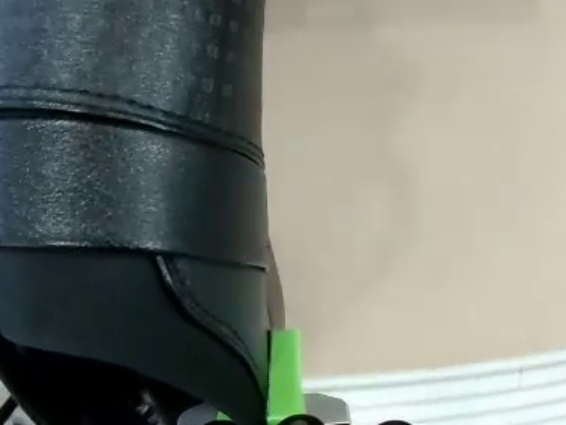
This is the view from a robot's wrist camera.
**what is distance of the glossy black shoe at (110, 71) to the camera
Answer in inches.**
Its depth is about 3.5 in.

**Is the camera closer to pixel (149, 353) than to pixel (505, 230)? (yes/no)**
yes

**In this picture, how far from the camera is pixel (355, 253) in inches?**
Its depth is about 16.7 in.

